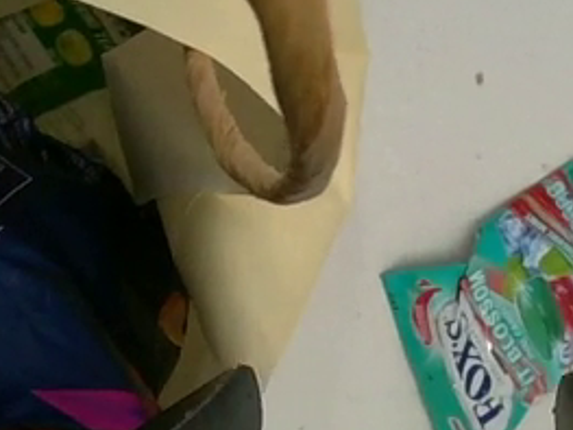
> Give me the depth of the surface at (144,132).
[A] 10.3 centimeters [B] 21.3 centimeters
B
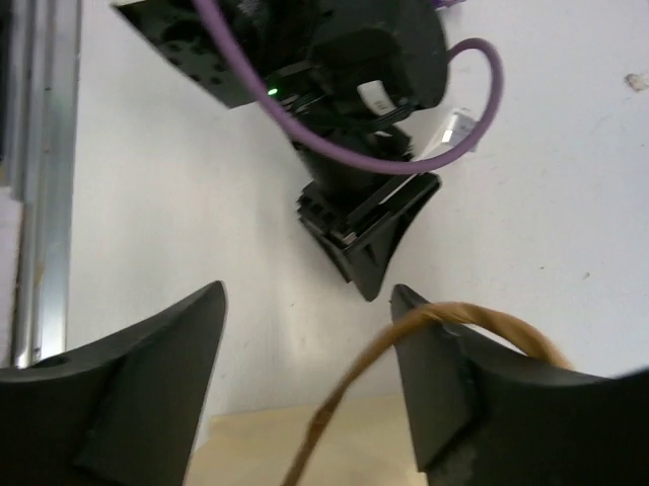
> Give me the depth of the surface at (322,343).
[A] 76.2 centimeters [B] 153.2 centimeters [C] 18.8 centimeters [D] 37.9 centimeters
D
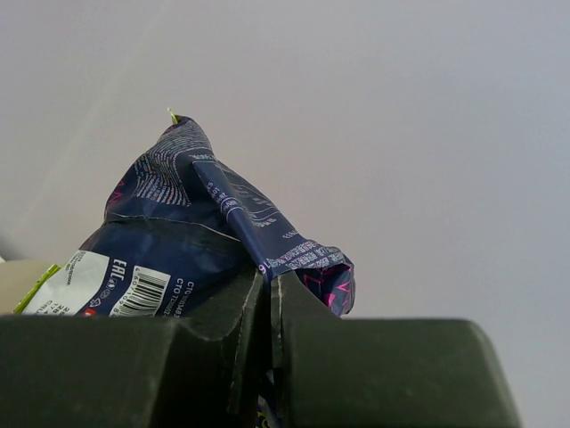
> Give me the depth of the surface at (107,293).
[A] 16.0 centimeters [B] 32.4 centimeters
A
